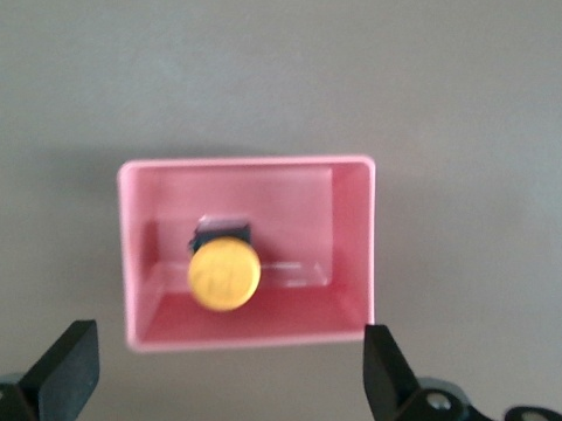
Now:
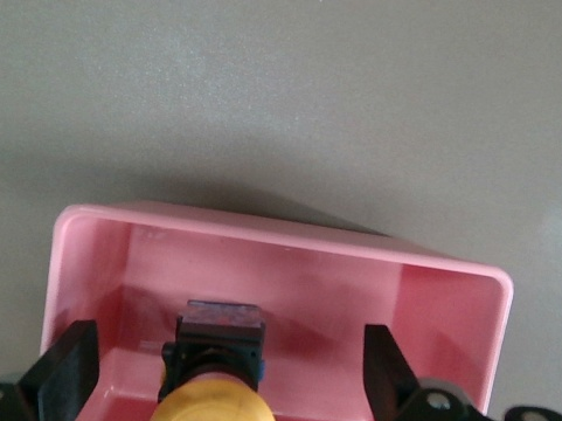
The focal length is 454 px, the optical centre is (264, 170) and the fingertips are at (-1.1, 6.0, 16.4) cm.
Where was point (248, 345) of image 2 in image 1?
[240, 231]
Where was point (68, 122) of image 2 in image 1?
[100, 124]
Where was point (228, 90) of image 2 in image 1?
[199, 86]
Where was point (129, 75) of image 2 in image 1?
[134, 87]
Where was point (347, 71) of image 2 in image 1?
[273, 60]
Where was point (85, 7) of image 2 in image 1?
[100, 49]
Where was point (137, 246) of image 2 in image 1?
[165, 189]
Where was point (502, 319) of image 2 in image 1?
[371, 184]
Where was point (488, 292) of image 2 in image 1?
[364, 172]
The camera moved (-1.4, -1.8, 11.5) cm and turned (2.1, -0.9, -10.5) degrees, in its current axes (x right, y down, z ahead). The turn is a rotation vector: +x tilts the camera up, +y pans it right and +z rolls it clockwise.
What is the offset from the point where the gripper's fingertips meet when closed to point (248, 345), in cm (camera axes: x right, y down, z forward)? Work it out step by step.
Match in image 1: (240, 231)
Lens distortion: small
Corrected for the turn = (240, 231) rotated by (-2.1, 0.9, 10.5) degrees = (235, 243)
Shift in y = 243 - 345 = -102 px
Pixels from centre = 243 - 170 = 73 px
Depth = (focal length * move down - pixels from centre * move ahead) / shift = (454 * (-1.8) - 73 * 11.5) / (-102) = (-817.2 - 839.5) / (-102) = -1656.7 / (-102) = 16.2 cm
Right of the camera = (x - centre x) * depth / focal length = (248 - 264) * 16.2 / 454 = -0.6 cm
Down from the camera = (y - centre y) * depth / focal length = (345 - 170) * 16.2 / 454 = 6.2 cm
From the fingertips = (right, down, depth) - fingertips = (-0.6, 6.2, 16.2) - (-1.1, 6.0, 16.4) = (0.5, 0.2, -0.2) cm
Is that point where the fingertips would close? yes
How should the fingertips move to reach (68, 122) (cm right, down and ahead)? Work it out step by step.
Match in image 1: (100, 124)
Lens distortion: small
Corrected for the turn = (100, 124) rotated by (-2.1, 0.9, 10.5) degrees = (118, 113)
Shift in x = 118 - 68 = 50 px
Pixels from centre = 118 - 264 = -146 px
Depth = (focal length * move right - pixels from centre * move ahead) / shift = (454 * (-1.4) - (-146) * 11.5) / 50 = (-635.6 - (-1679)) / 50 = 1043.4 / 50 = 20.9 cm
Right of the camera = (x - centre x) * depth / focal length = (68 - 264) * 20.9 / 454 = -9.0 cm
Down from the camera = (y - centre y) * depth / focal length = (122 - 170) * 20.9 / 454 = -2.2 cm
From the fingertips = (right, down, depth) - fingertips = (-9.0, -2.2, 20.9) - (-1.1, 6.0, 16.4) = (-7.9, -8.2, 4.5) cm
Is that point where the fingertips would close? no
